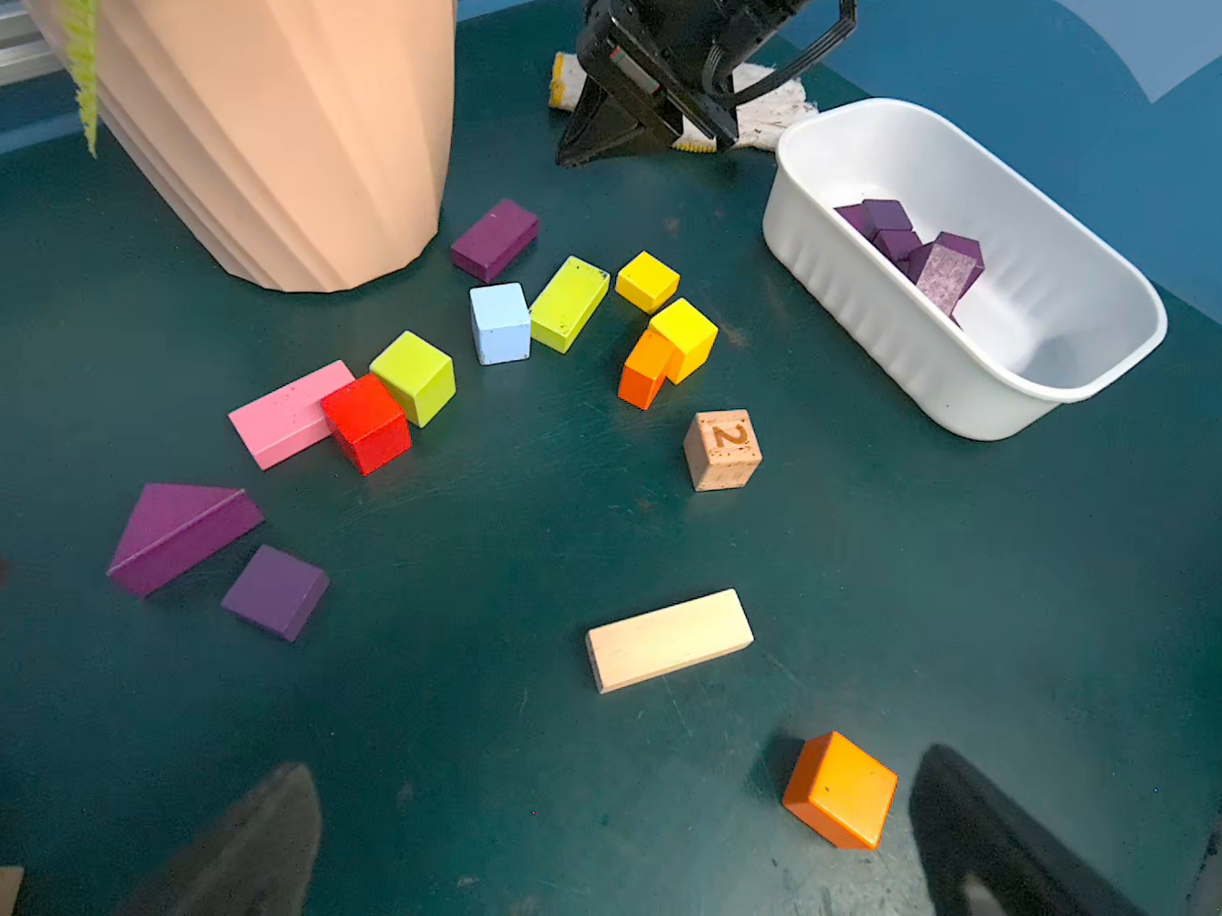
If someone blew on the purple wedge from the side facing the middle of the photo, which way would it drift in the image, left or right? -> left
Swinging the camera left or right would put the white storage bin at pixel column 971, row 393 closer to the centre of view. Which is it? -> right
